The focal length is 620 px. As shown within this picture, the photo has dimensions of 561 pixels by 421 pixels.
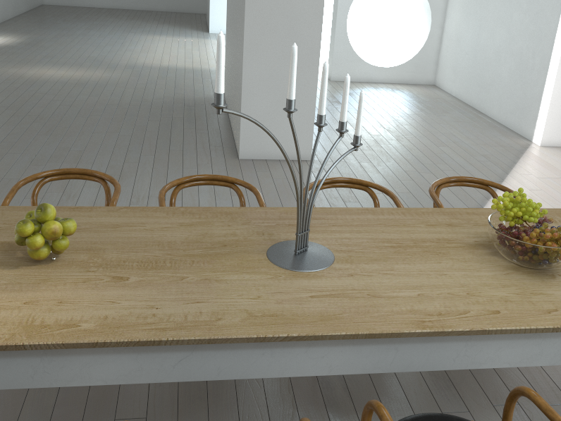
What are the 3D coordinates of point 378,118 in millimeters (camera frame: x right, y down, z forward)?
(1235, -1150, 7796)

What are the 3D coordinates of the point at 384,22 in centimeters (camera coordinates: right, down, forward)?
(277, -500, 1651)

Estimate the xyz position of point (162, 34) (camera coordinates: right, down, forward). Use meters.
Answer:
(-2.52, -3.75, 13.34)

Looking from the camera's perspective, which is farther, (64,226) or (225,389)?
(225,389)

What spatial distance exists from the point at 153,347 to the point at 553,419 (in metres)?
1.19

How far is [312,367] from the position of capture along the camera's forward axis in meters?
2.03

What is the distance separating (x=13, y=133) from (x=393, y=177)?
3761mm

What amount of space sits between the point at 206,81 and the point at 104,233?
7.00 m

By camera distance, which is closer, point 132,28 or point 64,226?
point 64,226

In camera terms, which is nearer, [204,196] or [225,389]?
[225,389]

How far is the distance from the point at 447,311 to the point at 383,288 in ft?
0.78

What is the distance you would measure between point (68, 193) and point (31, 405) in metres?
2.47

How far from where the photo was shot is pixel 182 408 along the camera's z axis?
9.06ft

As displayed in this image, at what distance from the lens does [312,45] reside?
5.65 metres

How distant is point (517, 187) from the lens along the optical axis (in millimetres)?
5741

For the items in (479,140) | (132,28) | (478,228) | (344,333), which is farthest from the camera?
(132,28)

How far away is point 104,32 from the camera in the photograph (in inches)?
514

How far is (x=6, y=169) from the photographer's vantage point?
17.5 feet

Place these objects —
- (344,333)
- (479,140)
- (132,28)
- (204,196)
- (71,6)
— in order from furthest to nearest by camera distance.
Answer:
(71,6)
(132,28)
(479,140)
(204,196)
(344,333)

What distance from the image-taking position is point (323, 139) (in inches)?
267

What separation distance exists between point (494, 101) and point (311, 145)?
3416 millimetres

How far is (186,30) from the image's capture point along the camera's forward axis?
560 inches

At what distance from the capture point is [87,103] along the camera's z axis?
7563mm
